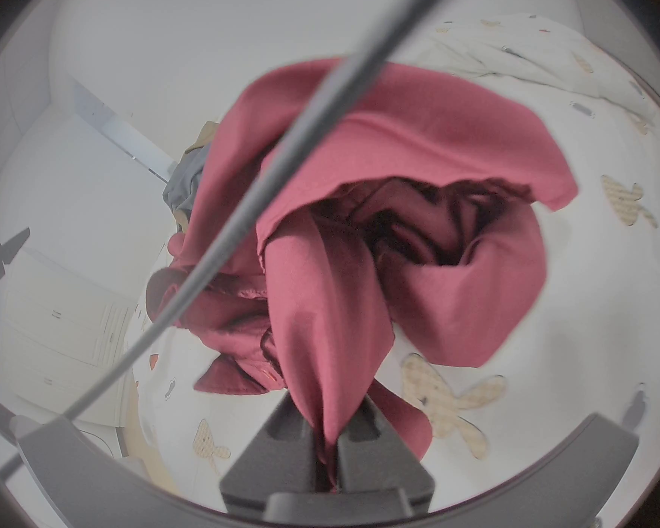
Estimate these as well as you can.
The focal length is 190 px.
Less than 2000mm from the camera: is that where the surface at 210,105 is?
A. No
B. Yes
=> B
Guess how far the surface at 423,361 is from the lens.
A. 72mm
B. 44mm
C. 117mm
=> C
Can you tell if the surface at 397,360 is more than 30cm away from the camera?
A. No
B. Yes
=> A
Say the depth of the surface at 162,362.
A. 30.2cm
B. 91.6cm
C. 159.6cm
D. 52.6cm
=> A
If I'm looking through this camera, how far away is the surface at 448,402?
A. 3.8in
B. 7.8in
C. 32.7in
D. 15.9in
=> A
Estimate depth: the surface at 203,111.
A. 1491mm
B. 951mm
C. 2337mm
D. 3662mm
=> B
